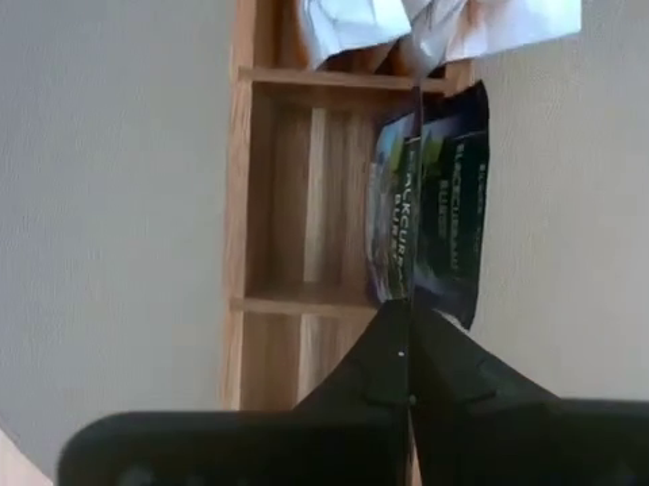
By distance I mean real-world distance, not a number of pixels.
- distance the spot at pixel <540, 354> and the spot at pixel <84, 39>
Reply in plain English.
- Measured in 3D, the distance from the spot at pixel <540, 354> to the spot at pixel <84, 39> is 25.0cm.
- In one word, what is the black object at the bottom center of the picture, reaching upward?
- Gripper
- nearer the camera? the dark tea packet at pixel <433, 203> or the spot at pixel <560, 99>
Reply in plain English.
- Comparing the dark tea packet at pixel <433, 203> and the spot at pixel <560, 99>, the smaller distance from the camera belongs to the dark tea packet at pixel <433, 203>.
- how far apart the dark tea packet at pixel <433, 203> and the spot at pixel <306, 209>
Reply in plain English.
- distance from the dark tea packet at pixel <433, 203> to the spot at pixel <306, 209> is roughly 7.2cm
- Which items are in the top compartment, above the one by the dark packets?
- White packets
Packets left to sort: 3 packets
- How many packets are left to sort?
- There are 3 packets left to sort.
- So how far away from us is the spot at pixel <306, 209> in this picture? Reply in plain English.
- From the lens, the spot at pixel <306, 209> is about 18.8cm away.
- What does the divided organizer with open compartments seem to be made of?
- It seems to be made of wood.
